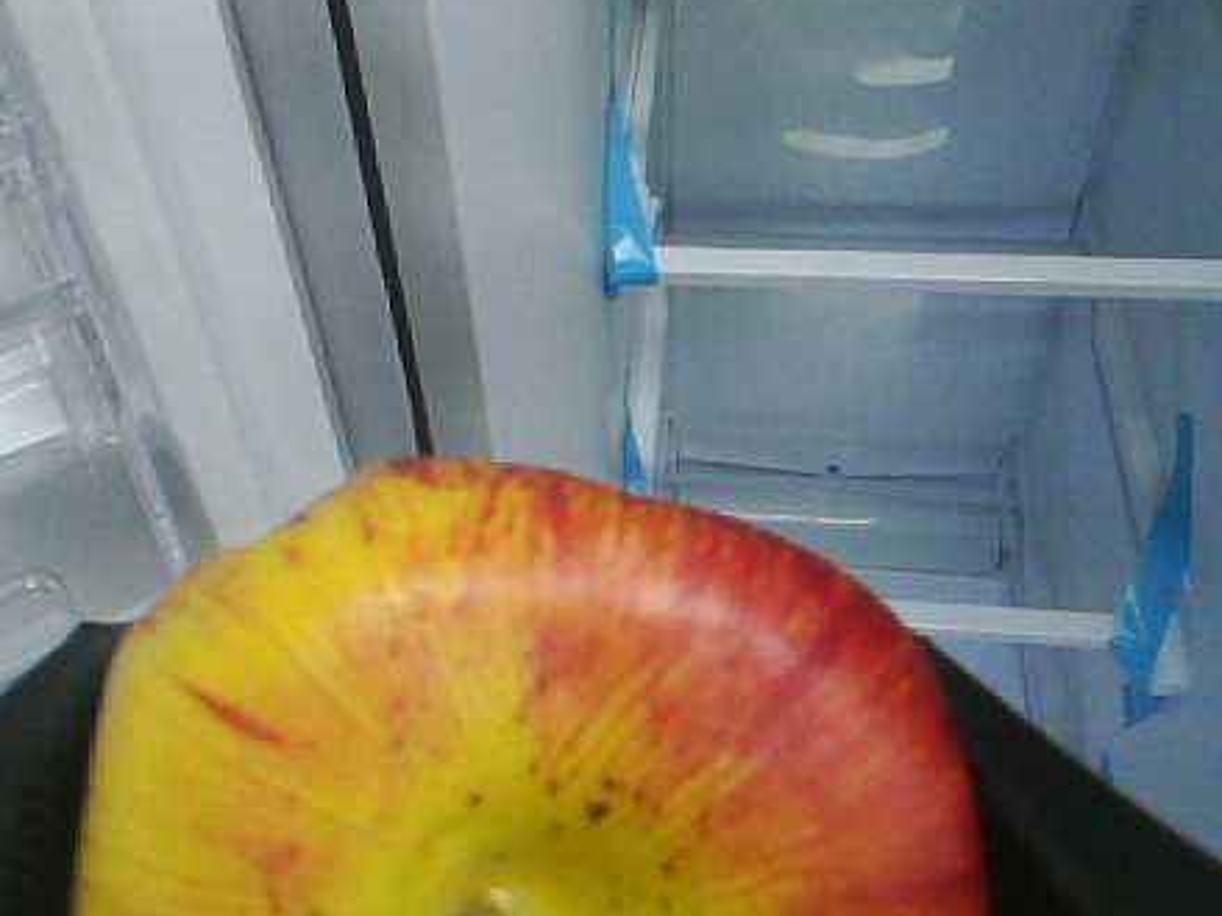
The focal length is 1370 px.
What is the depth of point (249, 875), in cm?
7.8
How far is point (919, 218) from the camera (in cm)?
100.5
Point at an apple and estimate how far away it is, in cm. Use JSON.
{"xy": [527, 794], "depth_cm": 8.6}
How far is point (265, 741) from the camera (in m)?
0.085
